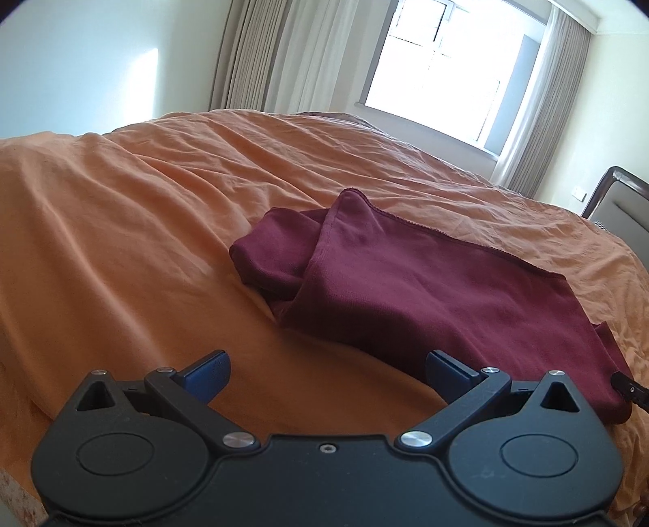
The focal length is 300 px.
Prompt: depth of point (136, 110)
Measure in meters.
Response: 1.458m

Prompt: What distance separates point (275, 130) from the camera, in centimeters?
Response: 57.3cm

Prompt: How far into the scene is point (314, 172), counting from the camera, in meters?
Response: 0.479m

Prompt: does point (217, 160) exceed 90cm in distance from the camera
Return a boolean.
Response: false

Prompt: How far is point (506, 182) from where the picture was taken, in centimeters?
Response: 238.7cm

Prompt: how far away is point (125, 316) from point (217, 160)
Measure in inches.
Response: 11.8in

